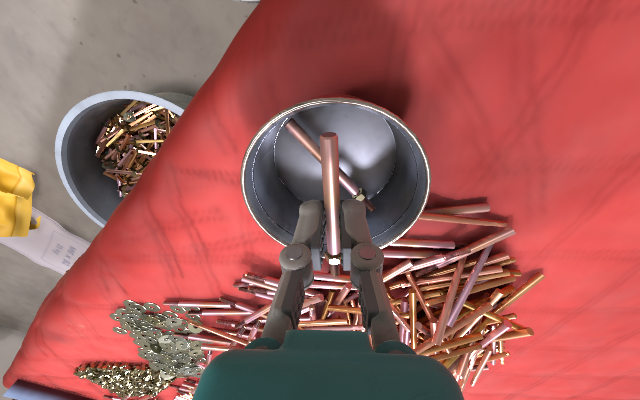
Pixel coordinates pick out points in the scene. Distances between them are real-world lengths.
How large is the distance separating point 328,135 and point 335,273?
0.287 feet

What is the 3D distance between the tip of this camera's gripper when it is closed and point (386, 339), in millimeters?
58

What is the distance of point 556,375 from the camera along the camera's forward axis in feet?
1.262

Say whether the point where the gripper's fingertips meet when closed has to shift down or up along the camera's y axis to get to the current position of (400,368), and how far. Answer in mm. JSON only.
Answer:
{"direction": "down", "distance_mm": 23}

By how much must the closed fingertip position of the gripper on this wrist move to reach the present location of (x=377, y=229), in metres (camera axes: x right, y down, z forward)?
(0.036, 0.009, 0.056)

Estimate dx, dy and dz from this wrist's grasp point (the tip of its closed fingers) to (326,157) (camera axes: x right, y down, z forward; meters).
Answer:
(-0.003, -0.031, -0.016)

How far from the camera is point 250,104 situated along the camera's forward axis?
0.165 m

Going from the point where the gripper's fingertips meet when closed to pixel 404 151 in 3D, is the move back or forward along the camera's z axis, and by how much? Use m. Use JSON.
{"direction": "forward", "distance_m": 0.037}

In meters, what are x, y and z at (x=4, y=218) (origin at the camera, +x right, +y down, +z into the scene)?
(-1.081, 0.063, 0.817)

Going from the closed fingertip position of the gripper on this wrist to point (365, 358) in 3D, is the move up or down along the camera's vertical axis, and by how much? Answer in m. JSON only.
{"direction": "down", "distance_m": 0.023}

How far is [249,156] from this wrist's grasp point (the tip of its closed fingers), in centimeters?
6.0

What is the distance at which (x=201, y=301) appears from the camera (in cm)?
30.9

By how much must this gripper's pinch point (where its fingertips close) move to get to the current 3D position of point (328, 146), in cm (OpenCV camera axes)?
(-0.3, -3.5, -1.9)

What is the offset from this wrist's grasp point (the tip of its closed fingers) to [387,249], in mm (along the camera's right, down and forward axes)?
(61, 37, 119)

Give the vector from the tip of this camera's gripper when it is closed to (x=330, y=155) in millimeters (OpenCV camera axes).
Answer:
(-2, -32, -17)

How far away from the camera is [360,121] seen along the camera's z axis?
0.164 m

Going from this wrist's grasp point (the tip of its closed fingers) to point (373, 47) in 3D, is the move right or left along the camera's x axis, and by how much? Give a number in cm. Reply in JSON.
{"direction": "right", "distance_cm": 2.6}

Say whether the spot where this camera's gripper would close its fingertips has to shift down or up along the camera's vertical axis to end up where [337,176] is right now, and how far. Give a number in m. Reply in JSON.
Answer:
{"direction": "up", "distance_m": 0.023}
